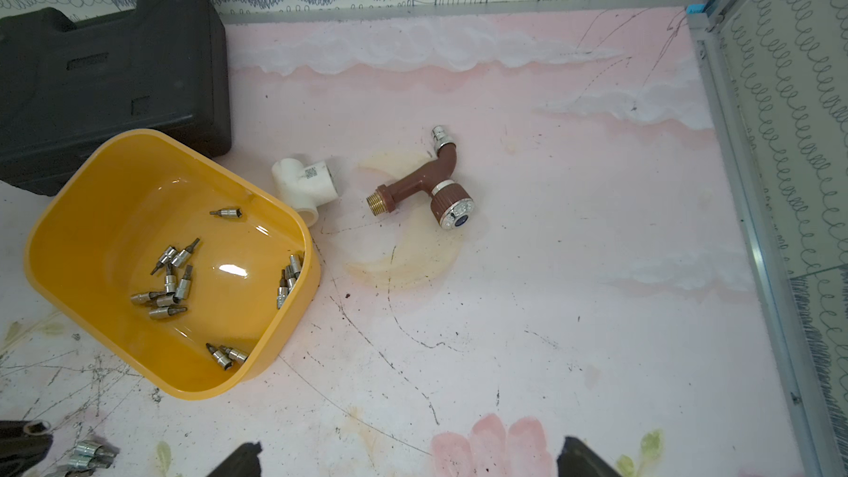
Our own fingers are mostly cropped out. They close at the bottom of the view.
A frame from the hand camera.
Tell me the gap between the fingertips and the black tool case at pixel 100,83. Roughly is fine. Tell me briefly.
45 cm in a straight line.
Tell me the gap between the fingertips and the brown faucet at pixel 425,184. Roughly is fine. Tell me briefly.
26 cm in a straight line.
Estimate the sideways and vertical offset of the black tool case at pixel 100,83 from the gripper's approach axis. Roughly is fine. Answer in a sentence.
It's 31 cm to the left and 11 cm up in the gripper's frame.
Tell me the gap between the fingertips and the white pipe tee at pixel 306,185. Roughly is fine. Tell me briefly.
27 cm in a straight line.
